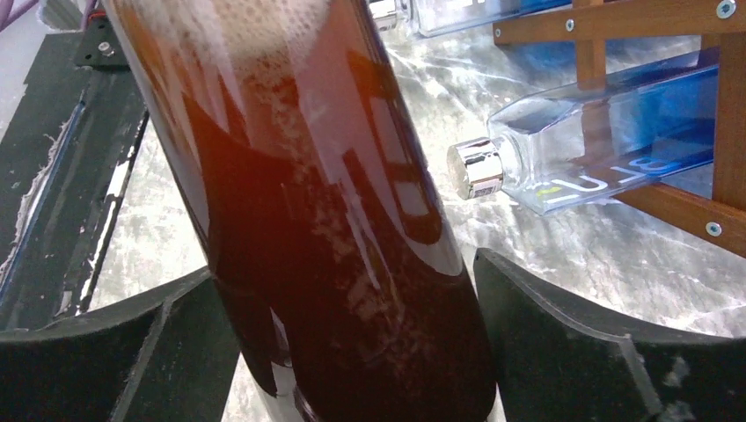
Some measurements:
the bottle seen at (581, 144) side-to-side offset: 12 cm right
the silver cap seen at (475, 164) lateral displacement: 6 cm right
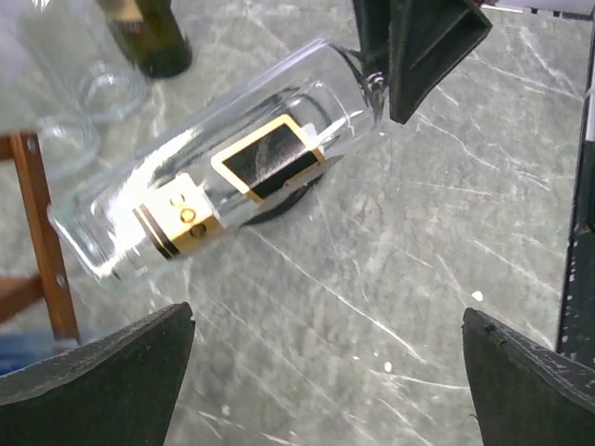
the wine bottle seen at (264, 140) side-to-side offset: 4 cm left
